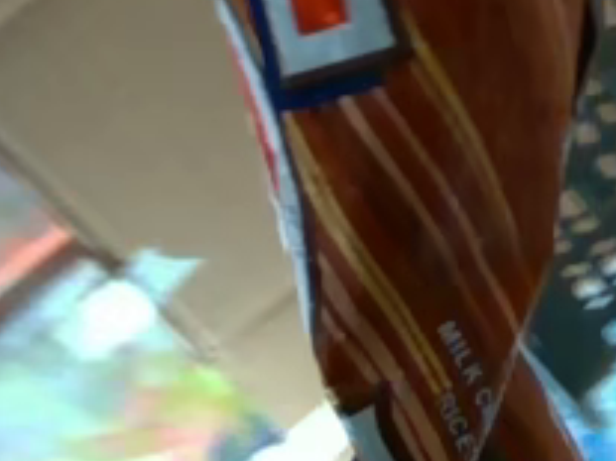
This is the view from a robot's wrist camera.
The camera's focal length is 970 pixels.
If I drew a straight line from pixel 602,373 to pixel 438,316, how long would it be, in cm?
44.0 cm

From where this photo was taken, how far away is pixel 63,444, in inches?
50.3 in

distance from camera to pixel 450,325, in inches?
3.2 in

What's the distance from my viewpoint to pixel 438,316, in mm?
81 mm

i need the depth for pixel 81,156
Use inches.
36.3 in

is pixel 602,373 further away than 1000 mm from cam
no

